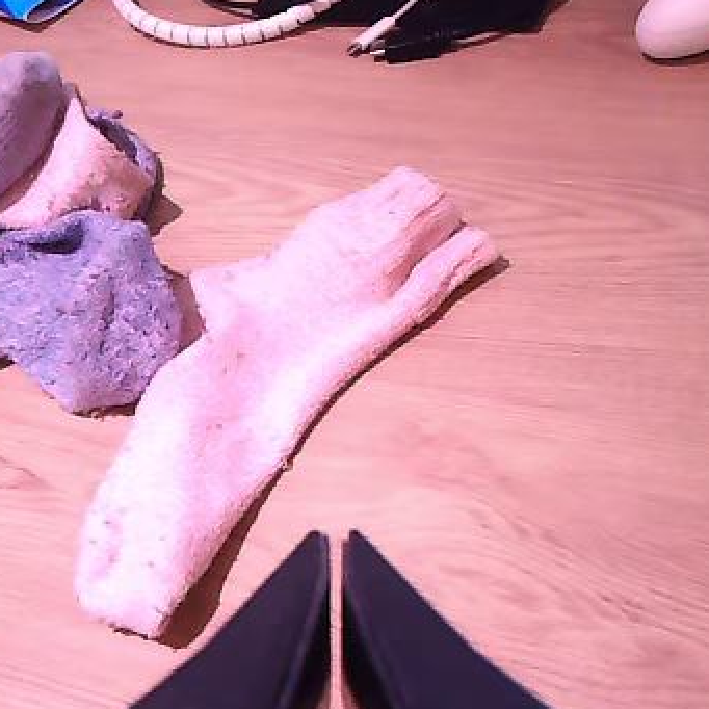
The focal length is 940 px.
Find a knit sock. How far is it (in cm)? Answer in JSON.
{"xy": [298, 317], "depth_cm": 37.8}
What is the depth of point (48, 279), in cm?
43.4
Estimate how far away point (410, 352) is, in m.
0.381
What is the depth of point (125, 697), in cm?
30.3
